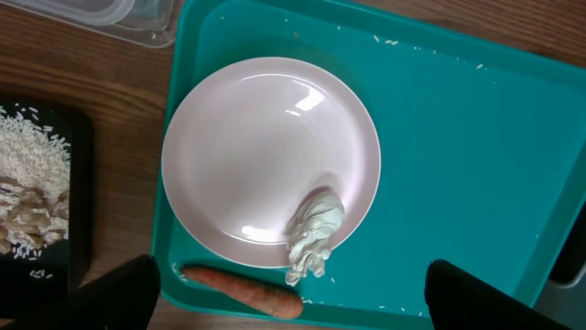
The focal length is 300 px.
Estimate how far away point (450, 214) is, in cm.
30.6
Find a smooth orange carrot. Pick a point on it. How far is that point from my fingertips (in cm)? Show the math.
Where the fingertips would meet: at (290, 271), depth: about 9.5 cm
Smooth orange carrot: at (277, 302), depth: about 28.8 cm
Ahead = object depth - fingertip depth = 28.8 - 9.5 = 19.3 cm
Right of the fingertips: about -1.5 cm
Down from the fingertips: about 9.8 cm
Straight-line distance = sqrt(ahead^2 + right^2 + down^2) = sqrt(19.3^2 + (-1.5)^2 + 9.8^2) = 21.7 cm
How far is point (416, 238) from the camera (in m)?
0.310
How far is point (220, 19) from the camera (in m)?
0.238
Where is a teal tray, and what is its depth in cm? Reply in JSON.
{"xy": [474, 104], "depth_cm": 27.8}
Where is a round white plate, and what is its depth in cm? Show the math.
Position in the image: (271, 140)
Edge pixels: (169, 200), (370, 121)
Span in the image = sqrt((370 - 169)^2 + (200 - 121)^2) = 216 px
Real span: about 18.4 cm
Distance = focal length * real span / span in the image = 300 * 18.4 / 216 = 25.6 cm
